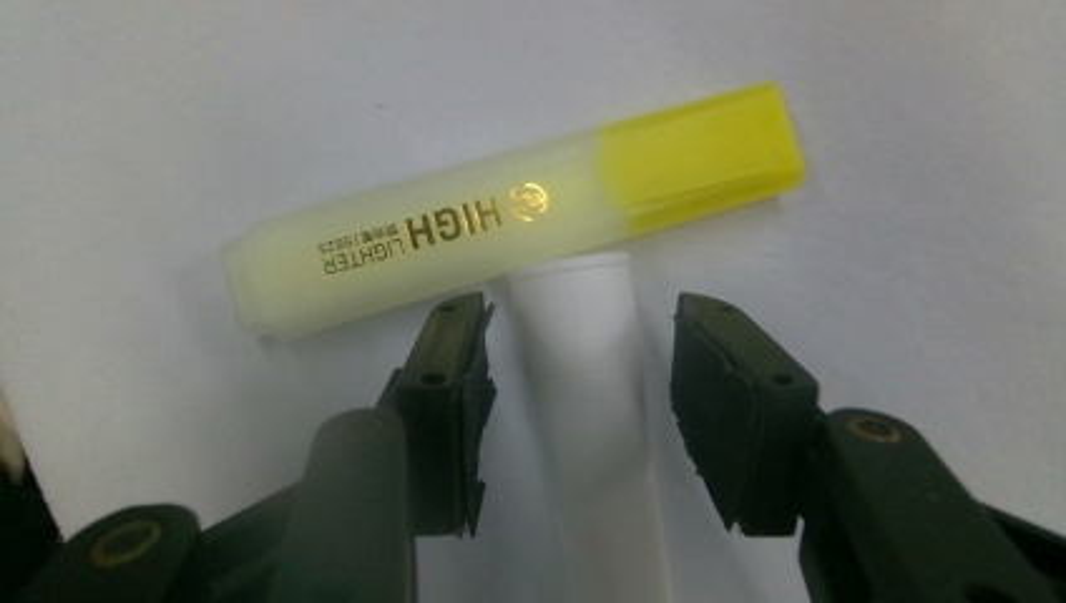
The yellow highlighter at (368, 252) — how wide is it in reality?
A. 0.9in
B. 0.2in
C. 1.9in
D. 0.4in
A.
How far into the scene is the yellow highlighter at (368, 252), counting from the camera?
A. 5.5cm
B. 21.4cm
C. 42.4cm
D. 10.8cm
D.
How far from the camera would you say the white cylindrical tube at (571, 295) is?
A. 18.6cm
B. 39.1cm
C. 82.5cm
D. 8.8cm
D.
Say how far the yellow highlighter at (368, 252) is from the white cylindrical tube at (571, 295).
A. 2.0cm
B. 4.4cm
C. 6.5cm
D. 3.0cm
B.
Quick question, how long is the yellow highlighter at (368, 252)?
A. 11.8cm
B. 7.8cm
A.
